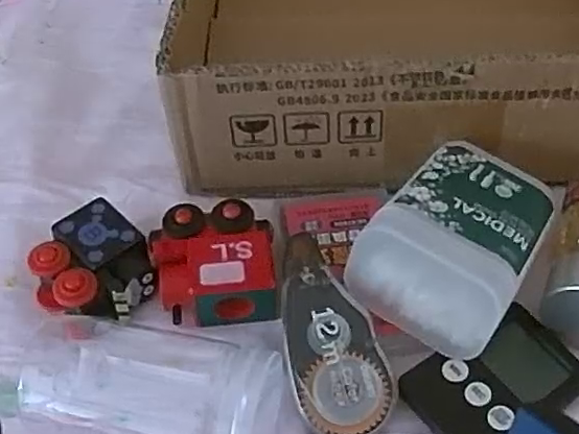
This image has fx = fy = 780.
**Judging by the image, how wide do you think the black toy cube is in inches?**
1.1 inches

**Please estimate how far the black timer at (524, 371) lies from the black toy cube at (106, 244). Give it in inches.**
7.2 inches

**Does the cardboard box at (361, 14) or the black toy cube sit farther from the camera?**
the cardboard box

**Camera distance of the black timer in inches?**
11.8 inches

